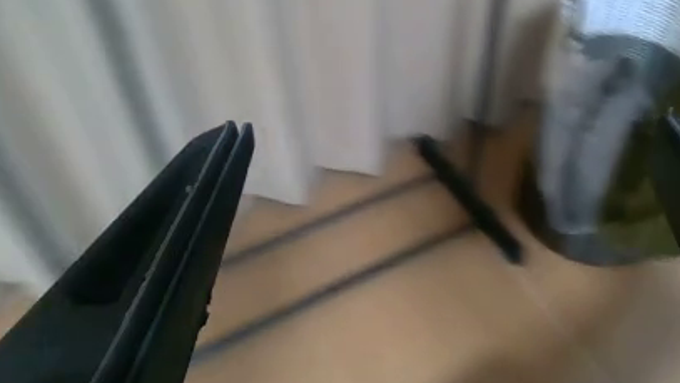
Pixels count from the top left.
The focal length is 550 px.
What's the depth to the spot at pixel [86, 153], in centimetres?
~97.9 centimetres
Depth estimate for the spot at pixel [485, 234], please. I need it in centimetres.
~116.6 centimetres
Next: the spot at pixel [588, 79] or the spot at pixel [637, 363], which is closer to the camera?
the spot at pixel [588, 79]
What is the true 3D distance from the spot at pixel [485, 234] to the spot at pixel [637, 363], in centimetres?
~38.2 centimetres
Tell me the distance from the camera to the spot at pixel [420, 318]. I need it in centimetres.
~105.1 centimetres
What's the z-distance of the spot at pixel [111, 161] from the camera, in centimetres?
~97.8 centimetres
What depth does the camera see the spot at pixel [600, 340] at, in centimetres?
~100.2 centimetres
